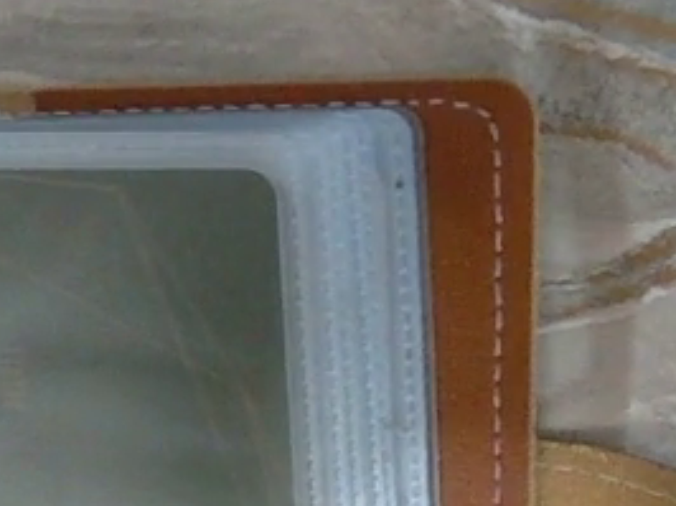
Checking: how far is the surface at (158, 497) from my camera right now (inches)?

About 4.4 in

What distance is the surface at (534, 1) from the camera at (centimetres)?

About 10.4 cm

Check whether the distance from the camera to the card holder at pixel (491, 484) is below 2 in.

No

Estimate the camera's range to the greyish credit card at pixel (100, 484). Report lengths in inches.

About 4.4 in

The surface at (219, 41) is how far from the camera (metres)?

About 0.113 m

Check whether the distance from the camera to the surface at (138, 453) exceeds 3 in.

Yes

